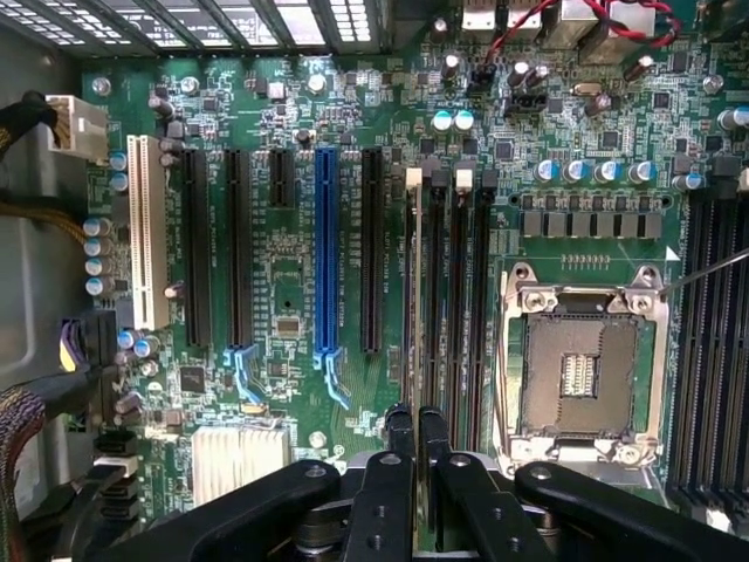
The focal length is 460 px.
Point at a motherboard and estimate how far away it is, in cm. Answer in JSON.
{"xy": [334, 239], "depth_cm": 20.7}
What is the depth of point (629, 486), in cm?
20.4
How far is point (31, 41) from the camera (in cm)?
19.0
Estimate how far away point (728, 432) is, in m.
0.204
